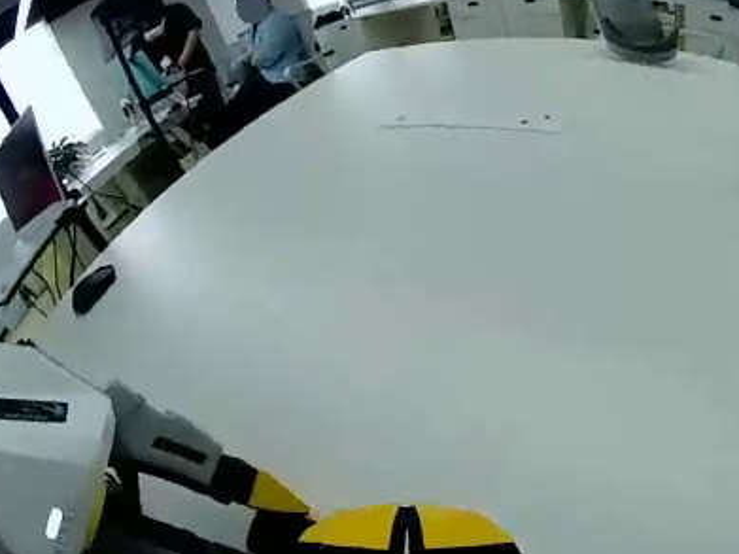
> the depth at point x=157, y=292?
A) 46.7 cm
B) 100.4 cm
A)
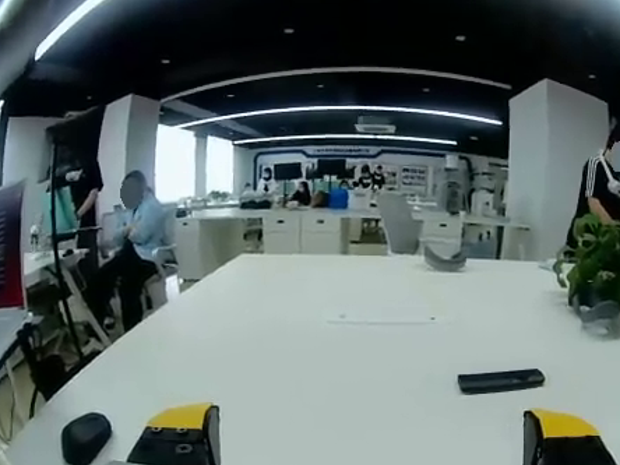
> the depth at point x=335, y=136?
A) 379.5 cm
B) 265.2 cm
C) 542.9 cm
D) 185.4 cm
C)
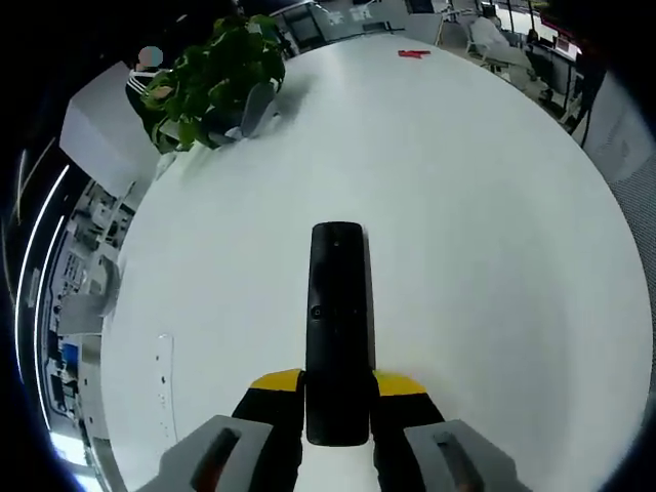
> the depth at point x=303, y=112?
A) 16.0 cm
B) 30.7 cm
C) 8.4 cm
B)
